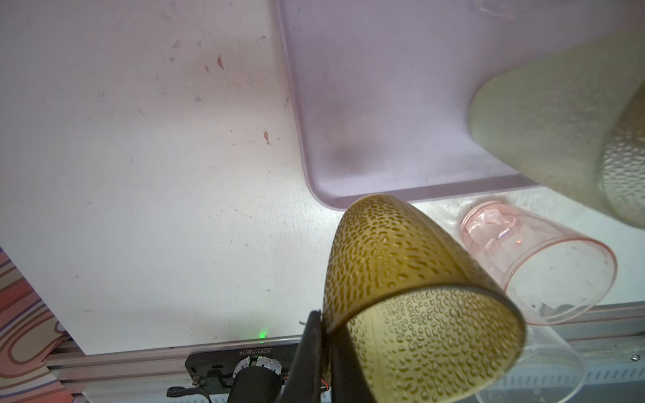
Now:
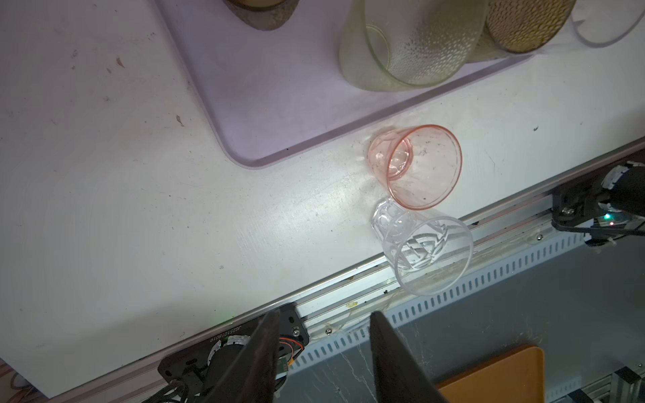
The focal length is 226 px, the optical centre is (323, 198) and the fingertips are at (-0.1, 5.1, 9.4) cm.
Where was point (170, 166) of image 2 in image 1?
[245, 181]
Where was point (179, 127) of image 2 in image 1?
[265, 144]
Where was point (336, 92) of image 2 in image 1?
[452, 145]
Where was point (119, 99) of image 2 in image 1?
[210, 102]
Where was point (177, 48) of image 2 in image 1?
[286, 59]
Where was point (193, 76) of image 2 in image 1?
[296, 95]
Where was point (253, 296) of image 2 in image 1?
[291, 324]
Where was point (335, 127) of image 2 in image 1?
[436, 183]
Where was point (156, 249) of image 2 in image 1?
[209, 257]
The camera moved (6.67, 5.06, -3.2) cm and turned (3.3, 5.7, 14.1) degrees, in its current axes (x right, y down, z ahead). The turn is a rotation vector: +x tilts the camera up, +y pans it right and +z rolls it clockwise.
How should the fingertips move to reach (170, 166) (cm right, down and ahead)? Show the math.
Same point in image 1: (245, 181)
Lens distortion: small
Without the rotation = (245, 181) rotated by (-3.3, -5.7, -14.1) degrees = (219, 217)
Shift in y = 217 - 166 = 51 px
Pixels from centre = 217 - 198 = 19 px
Depth = (focal length * move down - pixels from centre * move ahead) / shift = (226 * 5.06 - 19 * (-3.2)) / 51 = (1143.56 - (-60.8)) / 51 = 1204.36 / 51 = 23.6 cm
Right of the camera ~ -16.1 cm
Down from the camera ~ -3.2 cm
From the fingertips = (right, down, depth) - fingertips = (-16.1, -3.2, 23.6) - (-0.1, 5.1, 9.4) = (-16.0, -8.3, 14.2) cm
Between the fingers? no
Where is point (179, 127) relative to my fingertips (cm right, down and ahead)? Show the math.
Same point in image 1: (265, 144)
Lens distortion: small
Without the rotation = (265, 144) rotated by (-3.3, -5.7, -14.1) degrees = (231, 175)
Shift in x = 231 - 179 = 52 px
Pixels from centre = 231 - 323 = -92 px
Depth = (focal length * move right - pixels from centre * move ahead) / shift = (226 * 6.67 - (-92) * (-3.2)) / 52 = (1507.42 - 294.4) / 52 = 1213.02 / 52 = 23.3 cm
Right of the camera ~ -14.9 cm
Down from the camera ~ -6.8 cm
From the fingertips = (right, down, depth) - fingertips = (-14.9, -6.8, 23.3) - (-0.1, 5.1, 9.4) = (-14.8, -11.9, 13.9) cm
Between the fingers? no
